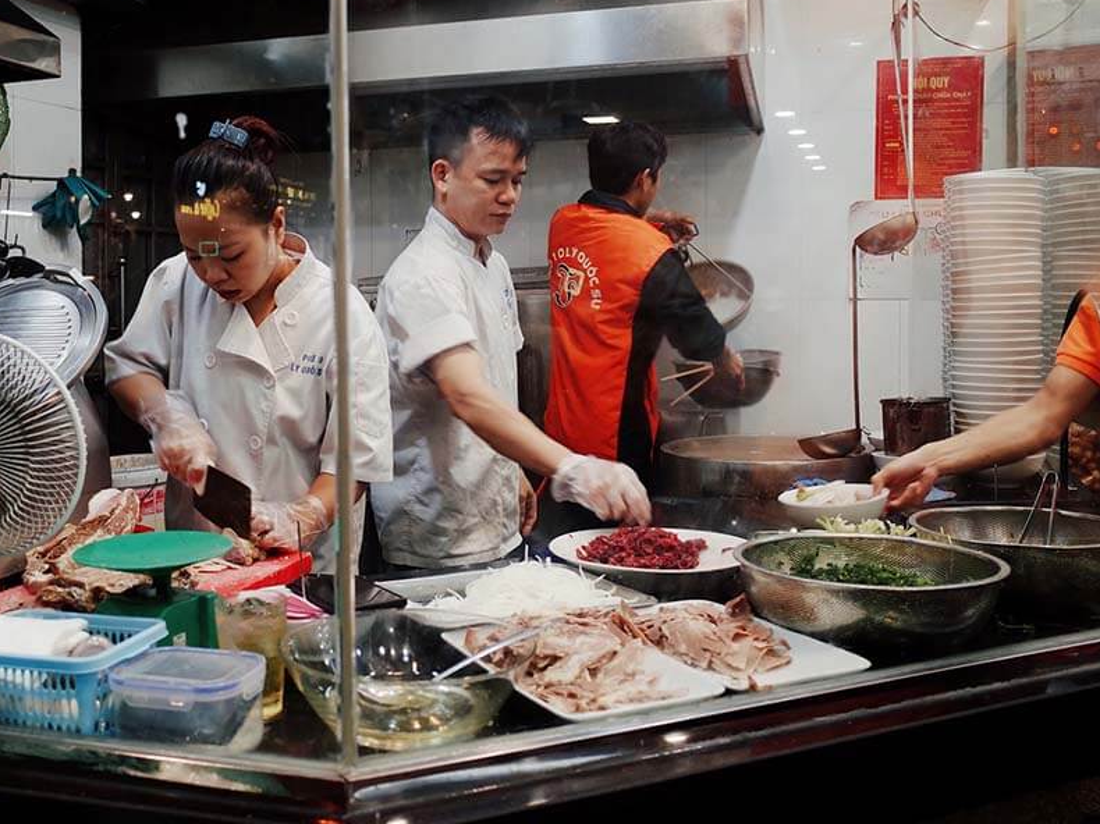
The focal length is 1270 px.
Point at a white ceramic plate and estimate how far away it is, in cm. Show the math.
Location: (663, 679)
Edge pixels: (440, 635), (726, 689)
Span in pixels = sqrt((726 - 440)^2 + (689 - 635)^2) = 291 px
Physical span: about 36.2 cm
Depth = focal length * physical span / span in pixels = 1270 * 36.2 / 291 = 158.0 cm
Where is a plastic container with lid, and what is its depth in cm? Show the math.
Location: (190, 696)
Edge pixels: (112, 693), (259, 698)
Span in pixels = sqrt((259 - 112)^2 + (698 - 693)^2) = 147 px
Physical span: about 17.4 cm
Depth = focal length * physical span / span in pixels = 1270 * 17.4 / 147 = 150.3 cm
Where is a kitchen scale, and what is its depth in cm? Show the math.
Location: (160, 571)
Edge pixels: (99, 540), (215, 618)
Span in pixels = sqrt((215 - 99)^2 + (618 - 540)^2) = 140 px
Physical span: about 18.0 cm
Depth = focal length * physical span / span in pixels = 1270 * 18.0 / 140 = 163.3 cm
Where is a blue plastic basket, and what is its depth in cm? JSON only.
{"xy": [45, 677], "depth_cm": 150.3}
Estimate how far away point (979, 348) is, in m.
2.35
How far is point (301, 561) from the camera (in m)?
1.92
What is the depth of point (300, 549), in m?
1.93
